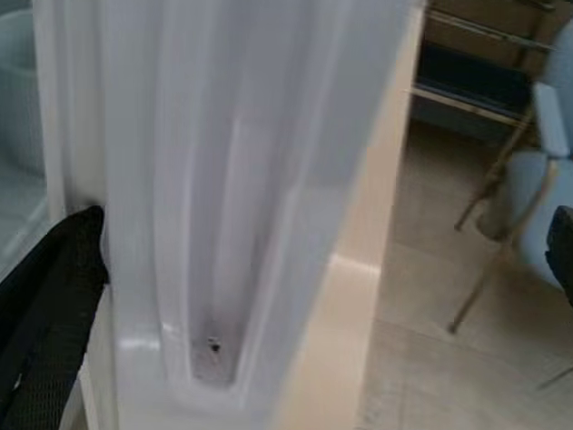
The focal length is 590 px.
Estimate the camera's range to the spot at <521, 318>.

Around 1.72 metres.

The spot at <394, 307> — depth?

Around 1.64 metres.

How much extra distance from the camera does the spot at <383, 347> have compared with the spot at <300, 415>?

Around 1.17 metres.

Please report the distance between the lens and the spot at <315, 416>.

Around 0.35 metres.

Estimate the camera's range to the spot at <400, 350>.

Around 1.53 metres.

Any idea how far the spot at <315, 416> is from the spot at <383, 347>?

Around 1.21 metres.

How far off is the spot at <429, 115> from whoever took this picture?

Around 2.07 metres.

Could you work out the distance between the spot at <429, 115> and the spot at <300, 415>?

Around 1.85 metres.

